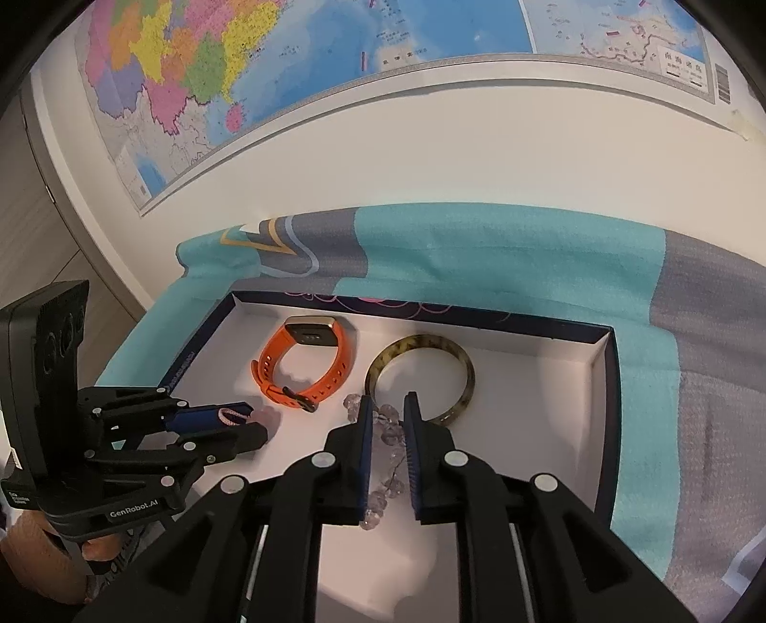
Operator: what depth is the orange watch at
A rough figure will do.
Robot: 8 inches
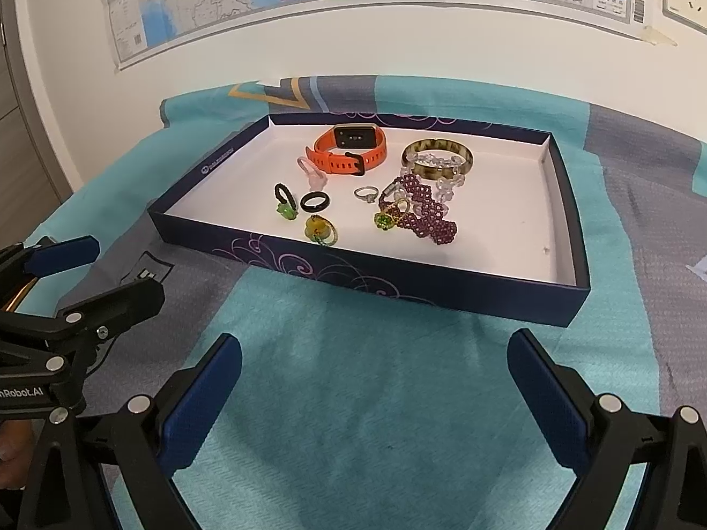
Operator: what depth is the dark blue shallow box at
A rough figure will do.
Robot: 6 inches
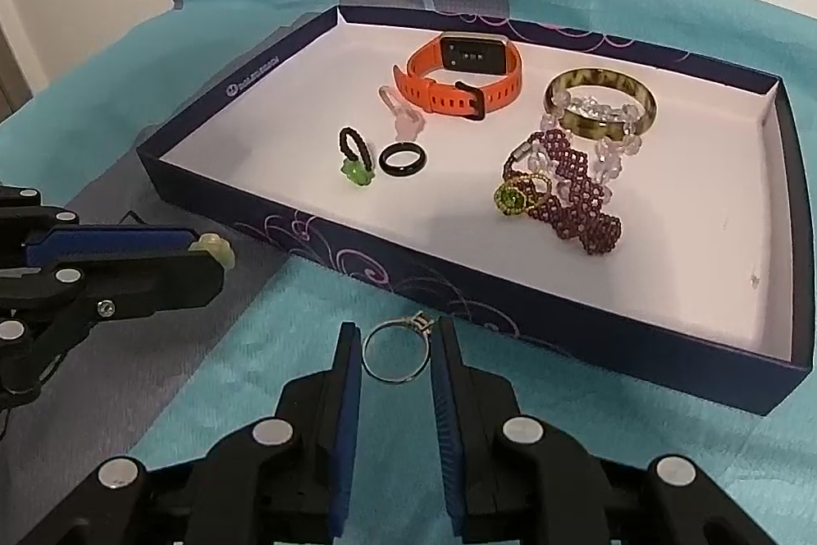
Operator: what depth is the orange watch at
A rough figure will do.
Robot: 11 inches
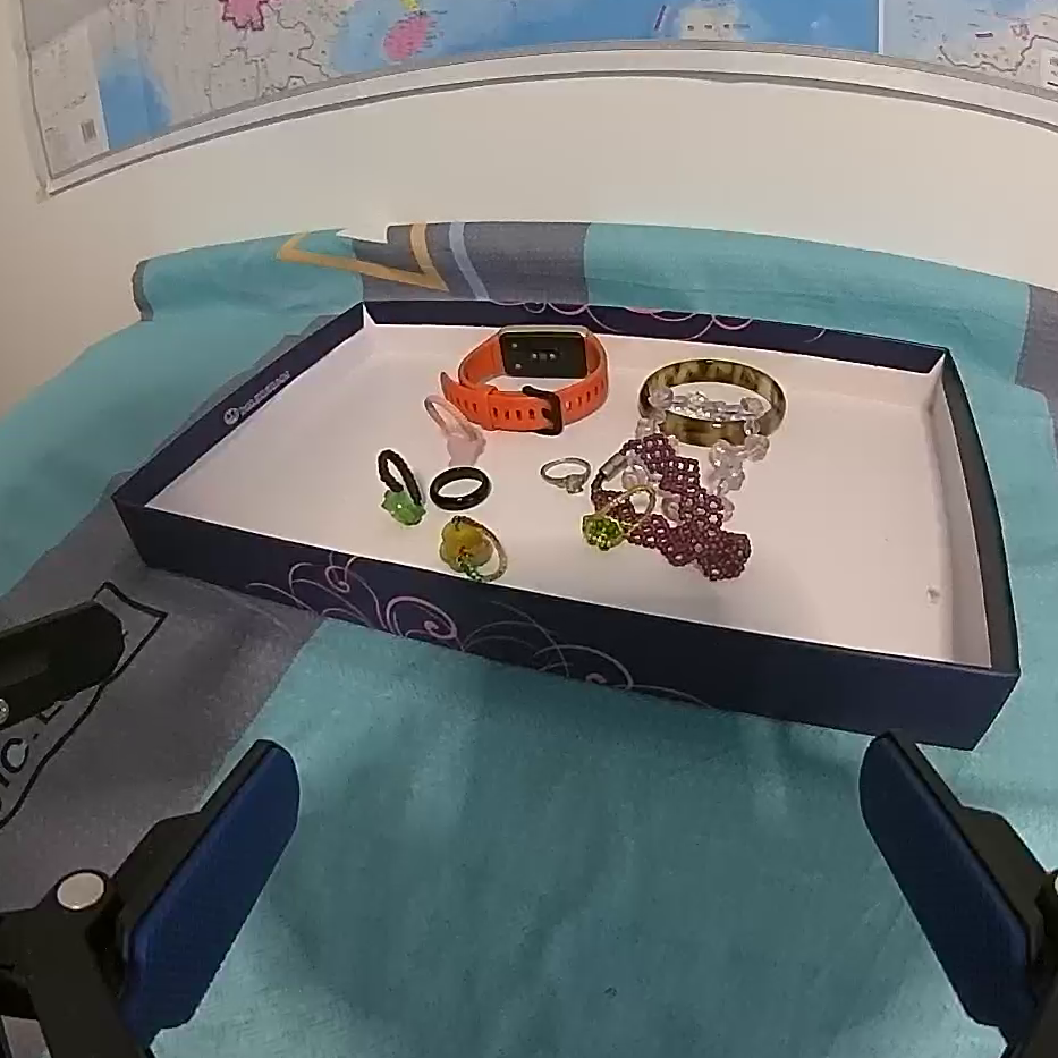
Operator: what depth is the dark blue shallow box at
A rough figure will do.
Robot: 6 inches
